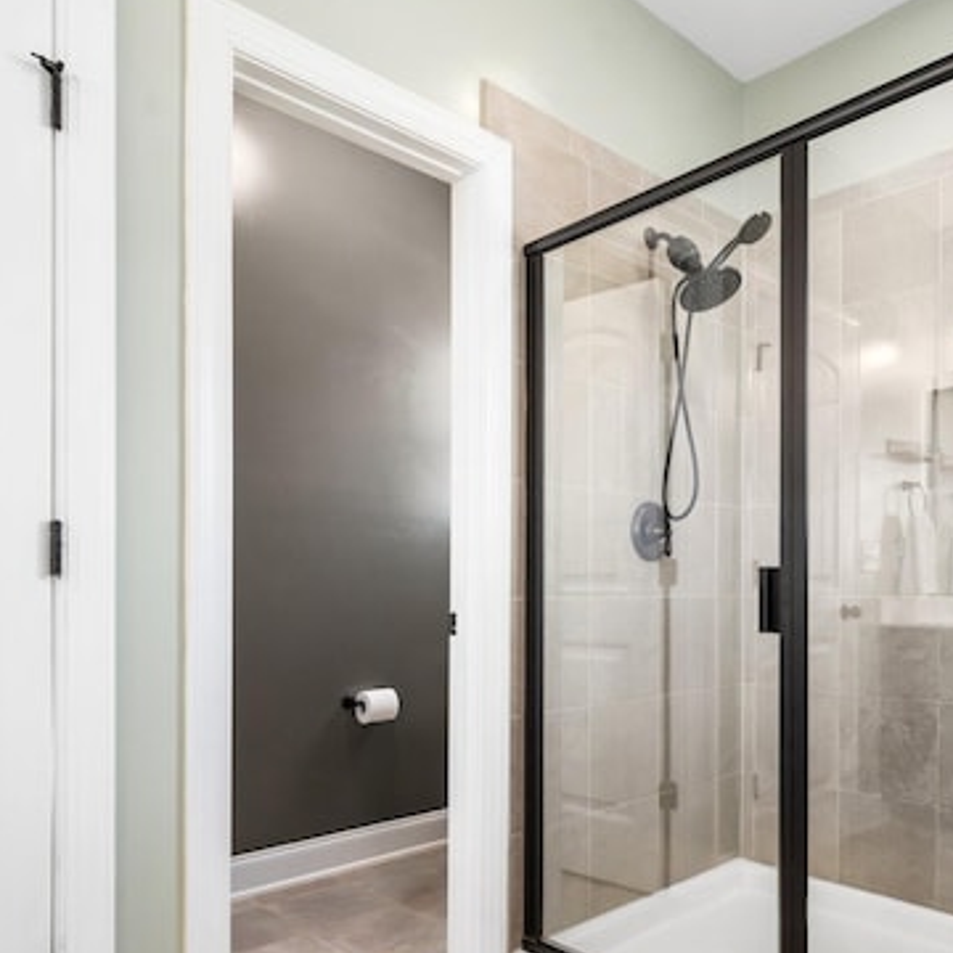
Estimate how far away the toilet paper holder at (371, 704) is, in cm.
302.7
